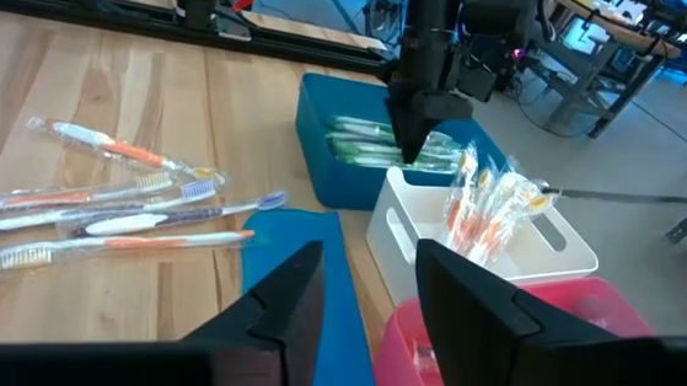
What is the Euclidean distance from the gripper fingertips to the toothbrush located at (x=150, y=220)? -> approximately 11.4 inches
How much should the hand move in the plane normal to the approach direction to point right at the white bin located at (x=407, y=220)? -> right by 1.8 inches, down by 3.4 inches
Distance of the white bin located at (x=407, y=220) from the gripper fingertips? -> approximately 9.4 inches
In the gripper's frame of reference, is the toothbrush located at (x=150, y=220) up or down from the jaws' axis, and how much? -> down by 3.4 inches
